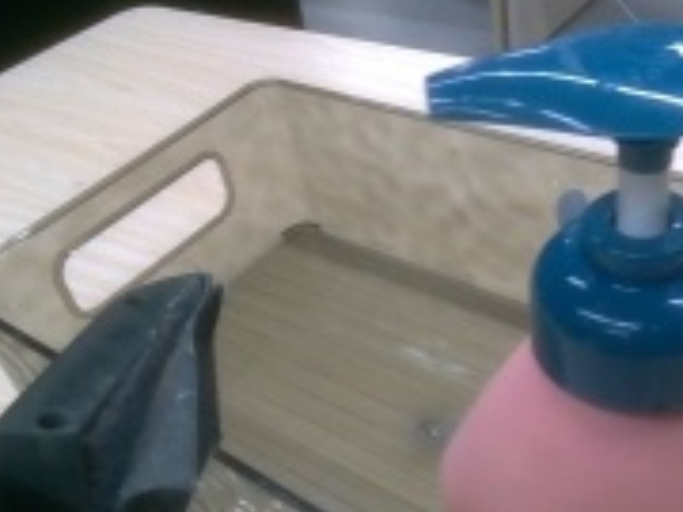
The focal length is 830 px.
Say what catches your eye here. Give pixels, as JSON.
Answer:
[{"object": "clear bin", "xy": [92, 252]}]

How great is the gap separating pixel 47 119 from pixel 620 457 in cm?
48.5

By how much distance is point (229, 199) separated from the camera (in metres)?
0.361

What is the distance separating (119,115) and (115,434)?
487mm

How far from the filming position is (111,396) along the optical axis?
0.073 meters

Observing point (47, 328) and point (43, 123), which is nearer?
point (47, 328)

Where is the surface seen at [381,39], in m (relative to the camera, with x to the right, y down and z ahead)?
(0.108, -0.560, 2.148)

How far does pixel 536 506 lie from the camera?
147mm

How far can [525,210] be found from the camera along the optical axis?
30.4 centimetres

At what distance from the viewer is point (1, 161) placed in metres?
0.510

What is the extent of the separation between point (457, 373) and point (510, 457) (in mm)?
154

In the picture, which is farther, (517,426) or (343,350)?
(343,350)

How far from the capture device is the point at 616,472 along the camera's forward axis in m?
0.137

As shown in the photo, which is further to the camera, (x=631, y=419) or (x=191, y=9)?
(x=191, y=9)

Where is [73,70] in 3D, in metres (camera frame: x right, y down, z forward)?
(-0.188, -0.132, 0.603)

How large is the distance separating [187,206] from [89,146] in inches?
4.29

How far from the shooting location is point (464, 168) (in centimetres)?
31.4

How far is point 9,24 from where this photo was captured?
1.238 m
